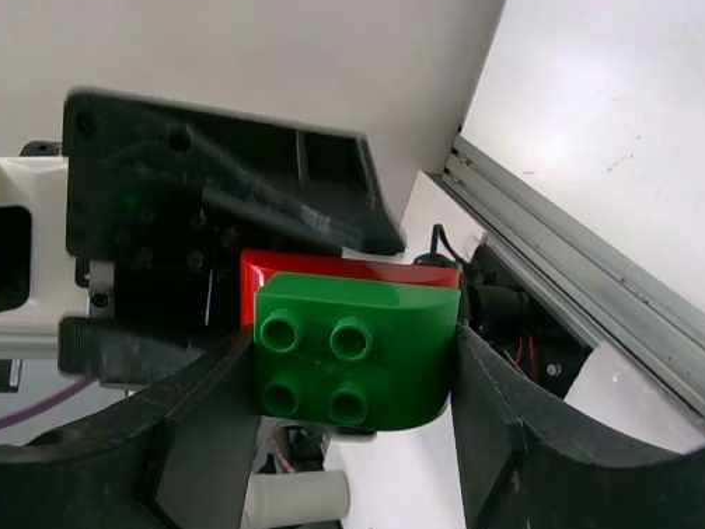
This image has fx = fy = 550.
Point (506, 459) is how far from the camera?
~0.080 m
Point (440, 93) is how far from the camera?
~0.722 m
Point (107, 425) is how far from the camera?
~0.080 m
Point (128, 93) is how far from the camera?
~0.620 m
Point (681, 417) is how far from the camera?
~0.382 m
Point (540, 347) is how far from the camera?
~0.525 m
